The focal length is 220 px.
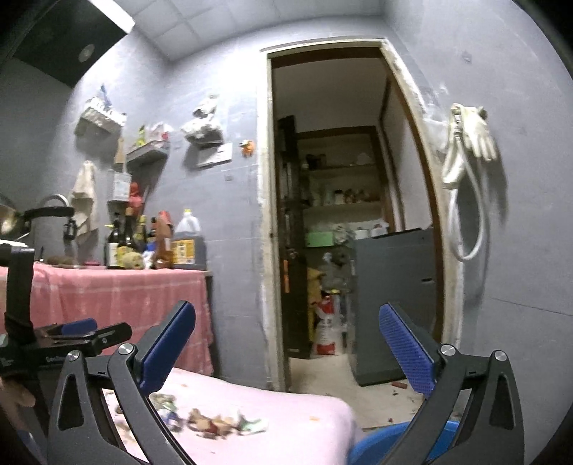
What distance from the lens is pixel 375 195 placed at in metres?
1.95

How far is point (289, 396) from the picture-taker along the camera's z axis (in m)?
0.34

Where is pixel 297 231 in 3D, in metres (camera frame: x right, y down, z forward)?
(0.101, -0.047, 1.644)

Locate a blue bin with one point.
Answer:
(390, 444)

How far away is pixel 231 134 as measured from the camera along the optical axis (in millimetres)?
890

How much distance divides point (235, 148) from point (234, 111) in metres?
0.22

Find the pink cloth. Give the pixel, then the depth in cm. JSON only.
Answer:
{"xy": [294, 411], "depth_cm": 28.3}

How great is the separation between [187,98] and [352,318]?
1623 millimetres

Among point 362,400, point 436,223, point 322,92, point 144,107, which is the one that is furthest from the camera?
point 322,92

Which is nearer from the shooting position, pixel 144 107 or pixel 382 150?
pixel 144 107

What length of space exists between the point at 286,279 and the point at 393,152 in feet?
4.67

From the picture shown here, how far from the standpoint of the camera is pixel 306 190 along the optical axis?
81.66 inches

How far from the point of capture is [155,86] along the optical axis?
1034mm

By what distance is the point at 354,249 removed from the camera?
3.605 ft

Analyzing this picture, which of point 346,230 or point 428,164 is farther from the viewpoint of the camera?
point 346,230

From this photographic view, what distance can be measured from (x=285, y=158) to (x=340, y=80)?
82.4 centimetres

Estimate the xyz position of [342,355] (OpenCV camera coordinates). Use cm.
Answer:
(44.1, 89.4, 146.6)

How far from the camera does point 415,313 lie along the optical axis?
96.6 centimetres

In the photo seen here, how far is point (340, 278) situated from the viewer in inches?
63.17
